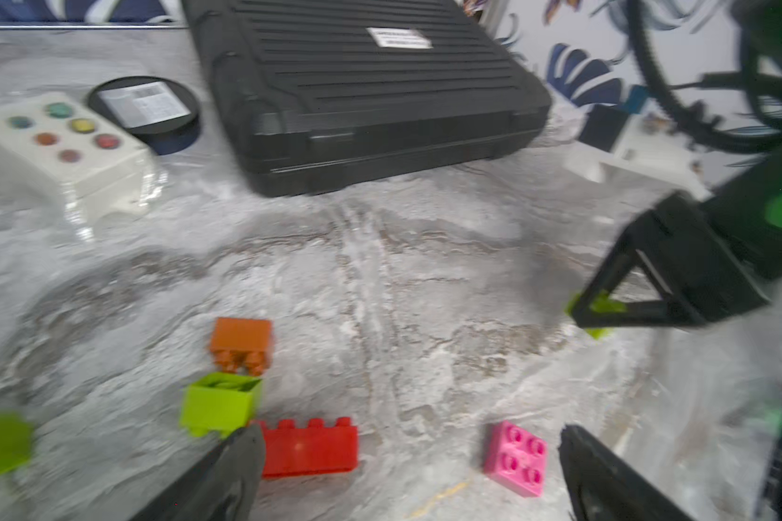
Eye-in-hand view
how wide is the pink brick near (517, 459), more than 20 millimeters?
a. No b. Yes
b
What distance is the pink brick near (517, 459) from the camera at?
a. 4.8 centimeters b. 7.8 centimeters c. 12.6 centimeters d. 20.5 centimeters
d
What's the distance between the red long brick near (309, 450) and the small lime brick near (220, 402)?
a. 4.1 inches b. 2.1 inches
b
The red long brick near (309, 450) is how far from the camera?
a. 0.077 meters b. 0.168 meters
b
